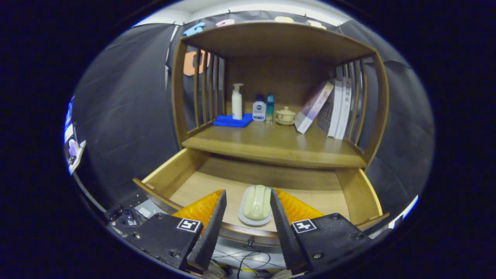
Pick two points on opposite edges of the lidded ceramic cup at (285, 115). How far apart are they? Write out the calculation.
Real span ≈ 8.5 cm
Endpoints: (274, 113), (294, 117)
Span in pixels = sqrt((294 - 274)^2 + (117 - 113)^2) = 20 px
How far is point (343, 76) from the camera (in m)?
0.313
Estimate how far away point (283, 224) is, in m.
0.070
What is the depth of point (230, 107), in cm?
60.6
